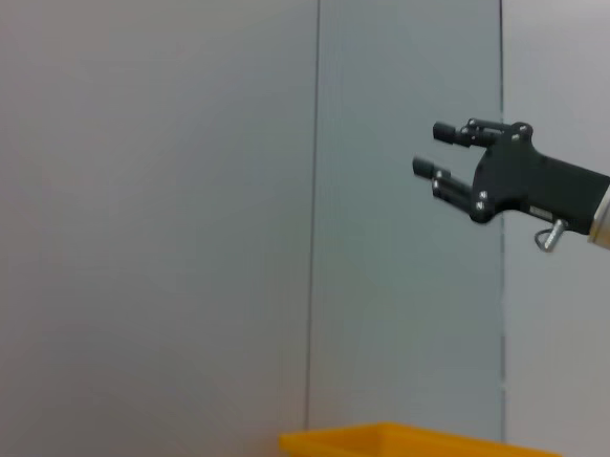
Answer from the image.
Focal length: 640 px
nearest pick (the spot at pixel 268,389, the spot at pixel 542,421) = spot at pixel 268,389
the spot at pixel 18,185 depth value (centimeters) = 44.2
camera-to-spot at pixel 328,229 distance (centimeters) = 66.4
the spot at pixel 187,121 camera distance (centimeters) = 54.6
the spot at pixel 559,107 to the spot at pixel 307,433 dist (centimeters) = 60.7
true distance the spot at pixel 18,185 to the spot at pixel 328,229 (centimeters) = 31.5
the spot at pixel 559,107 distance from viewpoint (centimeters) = 90.9
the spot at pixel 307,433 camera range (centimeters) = 56.3
